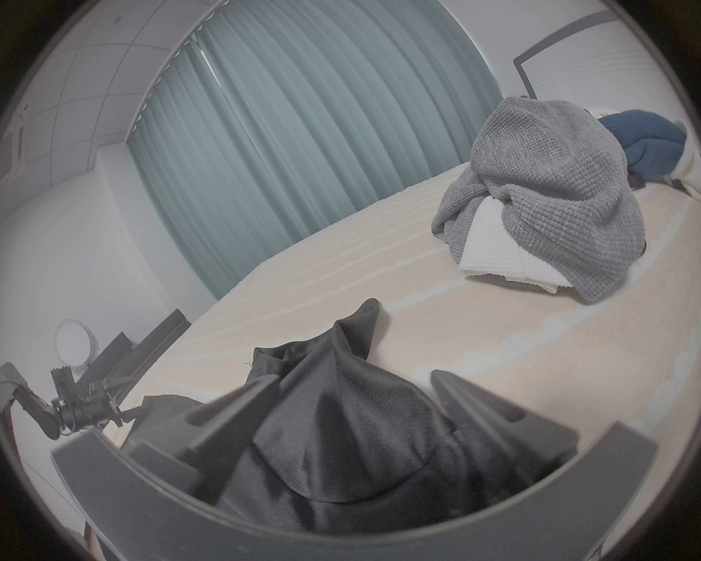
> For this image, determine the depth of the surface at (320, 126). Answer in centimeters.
99.8
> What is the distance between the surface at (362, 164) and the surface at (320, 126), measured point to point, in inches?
14.9
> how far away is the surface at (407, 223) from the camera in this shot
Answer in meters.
0.355
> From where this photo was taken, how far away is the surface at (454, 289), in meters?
0.147
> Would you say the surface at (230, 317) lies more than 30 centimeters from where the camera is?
yes
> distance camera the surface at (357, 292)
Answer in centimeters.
22.7
